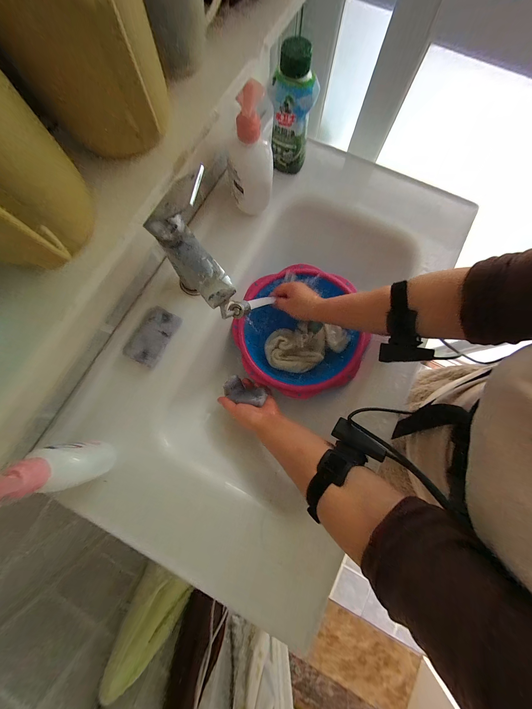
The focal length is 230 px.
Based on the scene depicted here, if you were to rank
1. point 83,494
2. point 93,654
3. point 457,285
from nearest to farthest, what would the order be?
point 457,285, point 83,494, point 93,654

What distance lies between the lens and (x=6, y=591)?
19.02 inches

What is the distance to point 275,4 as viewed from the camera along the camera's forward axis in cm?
27.1

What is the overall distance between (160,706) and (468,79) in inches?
52.68

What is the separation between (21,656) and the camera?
0.423 metres

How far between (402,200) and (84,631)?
1.168m

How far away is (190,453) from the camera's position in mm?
375

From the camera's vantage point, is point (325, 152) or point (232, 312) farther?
point (325, 152)

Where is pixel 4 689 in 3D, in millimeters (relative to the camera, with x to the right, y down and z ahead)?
(-441, 565, 381)

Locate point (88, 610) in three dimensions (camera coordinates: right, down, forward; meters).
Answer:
(-0.416, 0.602, 0.531)

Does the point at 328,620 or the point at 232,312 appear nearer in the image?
the point at 232,312

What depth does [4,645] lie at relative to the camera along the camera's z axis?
0.426 m

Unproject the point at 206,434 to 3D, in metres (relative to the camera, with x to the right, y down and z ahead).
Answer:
(-0.108, 0.145, 0.406)

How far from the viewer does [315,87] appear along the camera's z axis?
353 mm

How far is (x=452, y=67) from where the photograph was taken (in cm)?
38.2

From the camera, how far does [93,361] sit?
14.07 inches

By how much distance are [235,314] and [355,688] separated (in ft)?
5.425

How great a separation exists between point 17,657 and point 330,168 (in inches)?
45.12

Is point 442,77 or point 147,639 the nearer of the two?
point 442,77

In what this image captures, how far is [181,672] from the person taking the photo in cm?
54.7

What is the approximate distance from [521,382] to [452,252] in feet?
1.462

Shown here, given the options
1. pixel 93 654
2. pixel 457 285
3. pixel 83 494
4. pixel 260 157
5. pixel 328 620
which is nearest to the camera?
pixel 457 285

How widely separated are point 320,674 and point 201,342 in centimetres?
153.6
